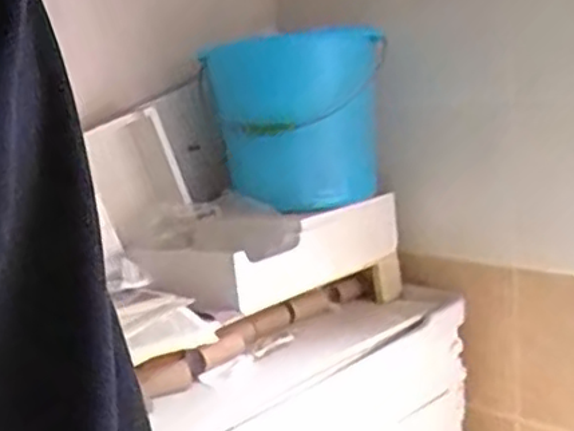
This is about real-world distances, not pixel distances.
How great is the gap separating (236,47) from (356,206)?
37.8 cm

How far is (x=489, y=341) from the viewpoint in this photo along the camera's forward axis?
1.587m

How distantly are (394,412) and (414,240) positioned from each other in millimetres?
496

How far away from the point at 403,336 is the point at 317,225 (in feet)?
0.850

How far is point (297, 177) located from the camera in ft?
4.686

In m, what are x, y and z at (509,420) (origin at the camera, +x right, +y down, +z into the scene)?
(0.425, 0.393, 1.563)

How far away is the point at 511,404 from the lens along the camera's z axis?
5.130 ft

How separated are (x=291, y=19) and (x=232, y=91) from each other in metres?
0.206

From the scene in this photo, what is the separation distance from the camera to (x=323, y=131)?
1.435 meters

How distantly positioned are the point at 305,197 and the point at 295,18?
393 millimetres

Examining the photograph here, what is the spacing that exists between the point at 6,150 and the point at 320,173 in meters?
1.239

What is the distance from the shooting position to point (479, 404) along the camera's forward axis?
5.272 feet

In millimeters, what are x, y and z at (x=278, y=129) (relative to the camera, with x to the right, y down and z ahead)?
(-15, -156, 1453)

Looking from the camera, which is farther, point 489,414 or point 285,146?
point 489,414

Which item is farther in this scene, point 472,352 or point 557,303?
point 472,352

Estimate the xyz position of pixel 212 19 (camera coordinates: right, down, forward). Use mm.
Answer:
(-145, -378, 1546)

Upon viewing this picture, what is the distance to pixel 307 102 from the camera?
1.432 m

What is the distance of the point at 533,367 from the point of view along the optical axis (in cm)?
151.1

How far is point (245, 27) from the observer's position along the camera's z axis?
158.4 cm

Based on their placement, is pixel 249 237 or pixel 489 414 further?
pixel 489 414

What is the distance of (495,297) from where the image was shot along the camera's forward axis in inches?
61.84
